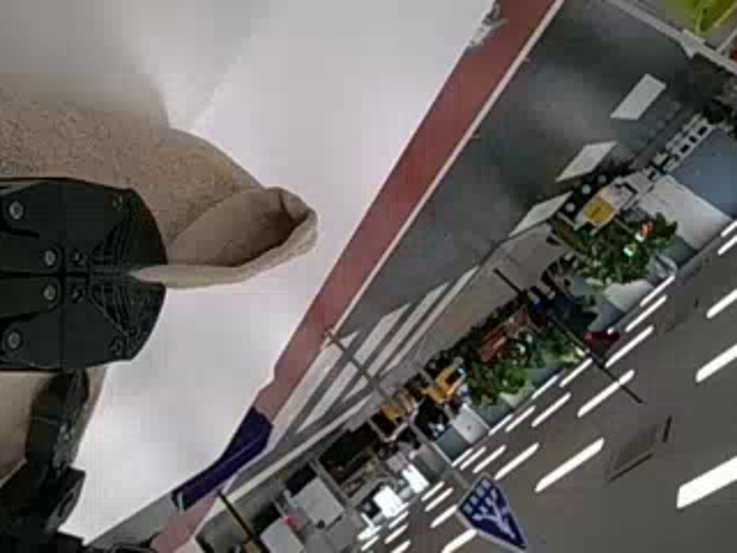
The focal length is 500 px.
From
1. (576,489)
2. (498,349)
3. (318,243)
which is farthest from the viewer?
(498,349)

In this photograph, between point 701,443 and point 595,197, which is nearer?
point 701,443

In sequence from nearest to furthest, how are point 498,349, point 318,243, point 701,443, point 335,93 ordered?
1. point 335,93
2. point 318,243
3. point 701,443
4. point 498,349

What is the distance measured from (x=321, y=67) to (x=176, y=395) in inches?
18.51

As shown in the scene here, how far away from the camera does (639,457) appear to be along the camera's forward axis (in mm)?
5287

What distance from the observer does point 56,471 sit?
0.464 m

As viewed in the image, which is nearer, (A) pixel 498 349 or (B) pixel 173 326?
(B) pixel 173 326

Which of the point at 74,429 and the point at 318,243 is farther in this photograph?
the point at 318,243

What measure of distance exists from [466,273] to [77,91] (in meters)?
6.331

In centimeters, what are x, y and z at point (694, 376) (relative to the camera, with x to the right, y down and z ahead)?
(375.6, 116.1, 600.8)

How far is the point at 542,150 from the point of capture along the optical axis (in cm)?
480.9

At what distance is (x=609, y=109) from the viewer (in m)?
5.570

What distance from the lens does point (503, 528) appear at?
3301mm

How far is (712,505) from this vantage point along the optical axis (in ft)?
11.835

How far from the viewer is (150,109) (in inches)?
12.12

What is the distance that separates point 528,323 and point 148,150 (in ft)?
39.014

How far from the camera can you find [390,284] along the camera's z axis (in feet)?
14.403

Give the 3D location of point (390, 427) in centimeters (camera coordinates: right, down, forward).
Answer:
(37.8, 277.1, 921.6)

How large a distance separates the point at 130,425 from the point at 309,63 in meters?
0.503

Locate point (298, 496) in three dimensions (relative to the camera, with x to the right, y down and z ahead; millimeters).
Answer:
(-1253, 3875, 8704)

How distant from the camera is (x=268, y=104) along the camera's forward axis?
385mm

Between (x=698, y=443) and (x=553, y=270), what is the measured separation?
200.93 inches

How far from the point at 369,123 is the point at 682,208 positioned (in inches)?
513.12
